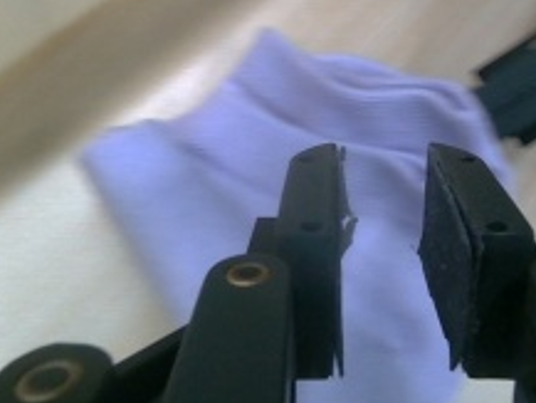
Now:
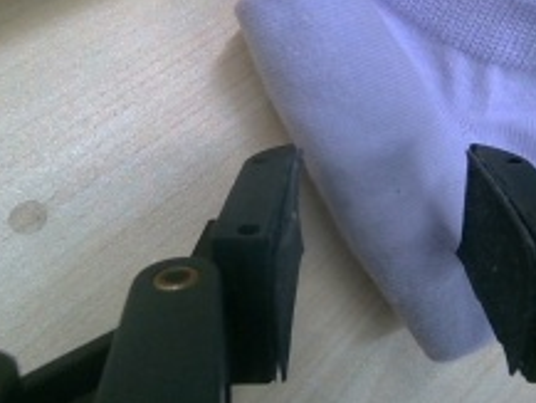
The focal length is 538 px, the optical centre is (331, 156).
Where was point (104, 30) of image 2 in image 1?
[9, 232]
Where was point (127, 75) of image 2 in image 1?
[35, 269]
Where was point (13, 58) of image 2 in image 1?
out of view
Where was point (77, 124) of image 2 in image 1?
out of view
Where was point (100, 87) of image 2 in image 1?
[11, 286]
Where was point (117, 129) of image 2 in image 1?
[32, 321]
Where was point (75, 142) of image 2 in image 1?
out of view
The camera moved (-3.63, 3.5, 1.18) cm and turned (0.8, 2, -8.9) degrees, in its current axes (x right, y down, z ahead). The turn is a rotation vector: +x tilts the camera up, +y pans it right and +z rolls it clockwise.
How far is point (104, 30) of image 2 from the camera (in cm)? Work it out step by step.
In image 1: (9, 232)
Lens distortion: small
With the camera's turn undone = (9, 232) rotated by (-0.8, -2, 8.9) degrees = (-26, 188)
Disparity in y = 188 - 30 = 158 px
Pixels from centre = 188 - 156 = 32 px
Depth = (focal length × move down - pixels from centre × move ahead) / disparity = (538 × 3.5 - 32 × 1.18) / 158 = (1883 - 37.76) / 158 = 1845.24 / 158 = 11.7 cm
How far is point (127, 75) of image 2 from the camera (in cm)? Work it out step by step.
In image 1: (35, 269)
Lens distortion: small
With the camera's turn undone = (35, 269) rotated by (-0.8, -2, 8.9) degrees = (-6, 229)
Disparity in y = 229 - 75 = 154 px
Pixels from centre = 229 - 156 = 73 px
Depth = (focal length × move down - pixels from centre × move ahead) / disparity = (538 × 3.5 - 73 × 1.18) / 154 = (1883 - 86.14) / 154 = 1796.86 / 154 = 11.7 cm
